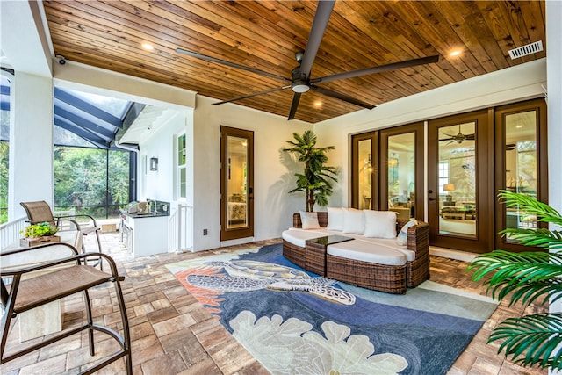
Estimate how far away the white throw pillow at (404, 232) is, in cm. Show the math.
Edge pixels: (414, 218), (399, 245)
True size ≈ 39.6 cm
Size in the image = √((414 - 399)² + (245 - 218)²) = 31 px
Focal length ≈ 250 px
Depth = focal length × true size / size in the image = 250 × 39.6 / 31 = 319.4 cm
